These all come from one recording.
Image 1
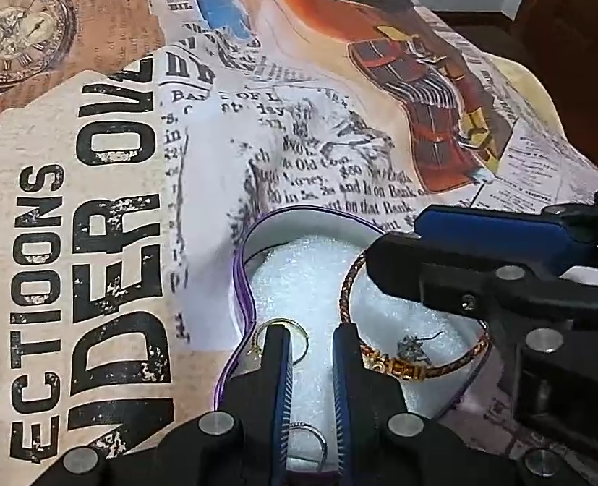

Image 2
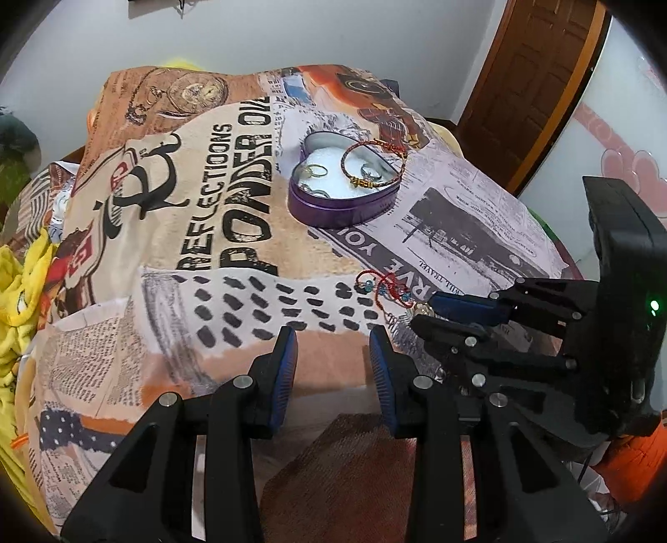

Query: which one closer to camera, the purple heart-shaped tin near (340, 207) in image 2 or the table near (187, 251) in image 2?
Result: The table
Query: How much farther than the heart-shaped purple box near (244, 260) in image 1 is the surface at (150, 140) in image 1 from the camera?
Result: 4.9 centimetres
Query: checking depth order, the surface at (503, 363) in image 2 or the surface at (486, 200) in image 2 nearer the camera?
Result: The surface at (503, 363) in image 2
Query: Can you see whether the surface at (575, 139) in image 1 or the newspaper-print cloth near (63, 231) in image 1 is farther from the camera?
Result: The surface at (575, 139) in image 1
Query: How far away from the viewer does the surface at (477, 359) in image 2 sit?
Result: 11.0 centimetres
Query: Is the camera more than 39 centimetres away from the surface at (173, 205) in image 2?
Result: No
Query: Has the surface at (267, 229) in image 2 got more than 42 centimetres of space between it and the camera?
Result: No
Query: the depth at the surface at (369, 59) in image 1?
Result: 39.6 centimetres
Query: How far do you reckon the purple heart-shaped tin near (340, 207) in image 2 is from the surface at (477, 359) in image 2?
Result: 14.5 centimetres
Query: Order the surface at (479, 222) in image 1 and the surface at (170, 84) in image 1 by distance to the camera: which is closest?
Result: The surface at (479, 222) in image 1
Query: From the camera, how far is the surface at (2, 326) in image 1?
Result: 14.8 centimetres
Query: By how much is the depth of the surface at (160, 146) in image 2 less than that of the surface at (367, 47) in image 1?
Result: 21.2 centimetres
